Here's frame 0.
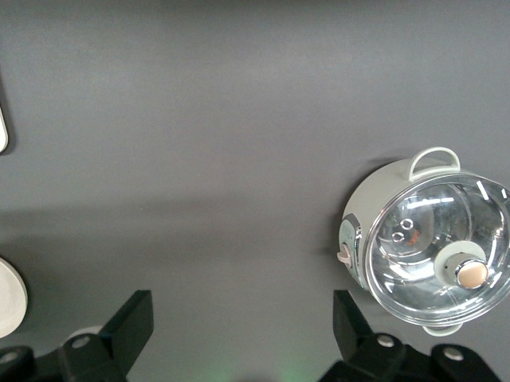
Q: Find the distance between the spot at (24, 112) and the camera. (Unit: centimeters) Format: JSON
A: {"result_cm": 51.5}
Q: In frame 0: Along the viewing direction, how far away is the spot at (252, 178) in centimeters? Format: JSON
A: {"result_cm": 55.0}
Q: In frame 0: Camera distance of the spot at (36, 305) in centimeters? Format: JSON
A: {"result_cm": 61.1}
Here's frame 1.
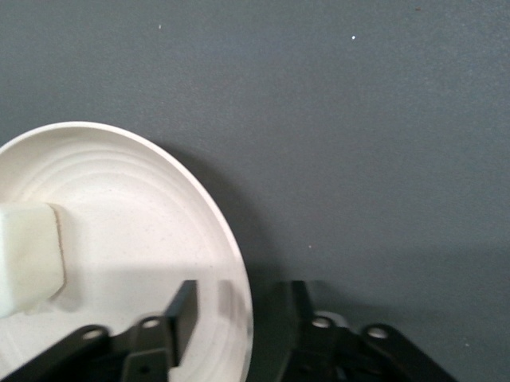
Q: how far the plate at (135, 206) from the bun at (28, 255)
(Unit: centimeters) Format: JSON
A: {"result_cm": 6.4}
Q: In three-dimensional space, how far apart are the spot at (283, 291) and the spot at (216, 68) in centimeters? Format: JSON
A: {"result_cm": 13.0}
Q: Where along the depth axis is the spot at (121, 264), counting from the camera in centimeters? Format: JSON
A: {"result_cm": 18.6}
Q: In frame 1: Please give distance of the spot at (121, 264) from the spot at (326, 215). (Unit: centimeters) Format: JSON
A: {"result_cm": 12.6}
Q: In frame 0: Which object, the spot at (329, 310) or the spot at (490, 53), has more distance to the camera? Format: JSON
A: {"result": "spot at (329, 310)"}
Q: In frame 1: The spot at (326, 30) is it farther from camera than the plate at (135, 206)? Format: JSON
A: {"result": false}
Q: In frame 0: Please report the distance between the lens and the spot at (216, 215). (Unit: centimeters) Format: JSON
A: {"result_cm": 56.6}
